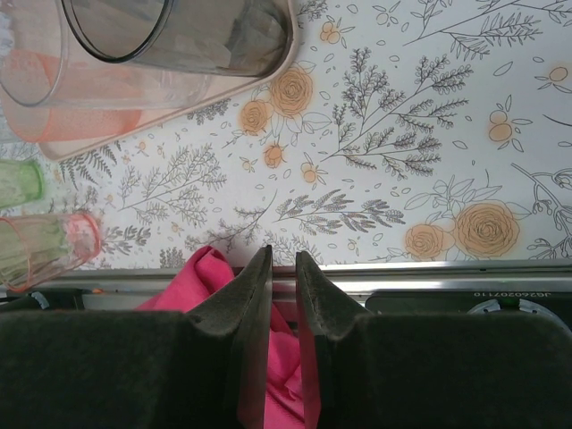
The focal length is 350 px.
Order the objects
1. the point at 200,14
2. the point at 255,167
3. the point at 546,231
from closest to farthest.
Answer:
1. the point at 200,14
2. the point at 546,231
3. the point at 255,167

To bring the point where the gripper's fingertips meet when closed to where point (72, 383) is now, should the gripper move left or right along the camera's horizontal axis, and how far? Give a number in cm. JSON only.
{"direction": "left", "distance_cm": 1.8}

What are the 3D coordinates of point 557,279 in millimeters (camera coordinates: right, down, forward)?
(174, 43, 225)

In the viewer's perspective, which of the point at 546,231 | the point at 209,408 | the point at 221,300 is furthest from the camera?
the point at 546,231

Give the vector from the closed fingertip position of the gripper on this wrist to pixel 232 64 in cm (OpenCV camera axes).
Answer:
(-3.5, -11.8, 8.5)

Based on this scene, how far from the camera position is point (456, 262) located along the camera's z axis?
25.3cm

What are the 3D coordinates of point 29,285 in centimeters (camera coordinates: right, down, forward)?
(-27.7, 7.8, 37.3)

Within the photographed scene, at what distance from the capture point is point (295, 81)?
0.286m

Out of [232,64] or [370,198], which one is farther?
[370,198]

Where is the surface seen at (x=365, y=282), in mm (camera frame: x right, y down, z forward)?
(64, 58, 290)

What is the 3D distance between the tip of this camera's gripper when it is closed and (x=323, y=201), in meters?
0.150

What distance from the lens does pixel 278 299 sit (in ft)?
1.096

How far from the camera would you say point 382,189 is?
26.8 cm

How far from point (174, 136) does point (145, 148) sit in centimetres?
4.6

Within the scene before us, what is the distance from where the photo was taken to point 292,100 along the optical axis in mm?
290

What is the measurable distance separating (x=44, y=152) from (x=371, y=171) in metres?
0.421

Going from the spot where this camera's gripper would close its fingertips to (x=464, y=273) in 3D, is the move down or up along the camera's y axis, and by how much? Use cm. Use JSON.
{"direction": "down", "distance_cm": 2.5}

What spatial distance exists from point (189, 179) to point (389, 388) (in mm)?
347

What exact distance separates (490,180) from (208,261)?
23.1 cm

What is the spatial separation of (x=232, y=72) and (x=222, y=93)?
0.071m

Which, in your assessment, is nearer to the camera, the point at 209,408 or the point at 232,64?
the point at 209,408

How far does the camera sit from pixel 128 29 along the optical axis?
213 millimetres

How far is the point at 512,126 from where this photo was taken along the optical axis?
22.3 centimetres

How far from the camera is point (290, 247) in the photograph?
0.316 m

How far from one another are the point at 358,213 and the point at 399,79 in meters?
0.103

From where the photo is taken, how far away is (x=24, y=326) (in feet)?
0.114

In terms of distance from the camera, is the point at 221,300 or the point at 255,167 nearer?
the point at 221,300
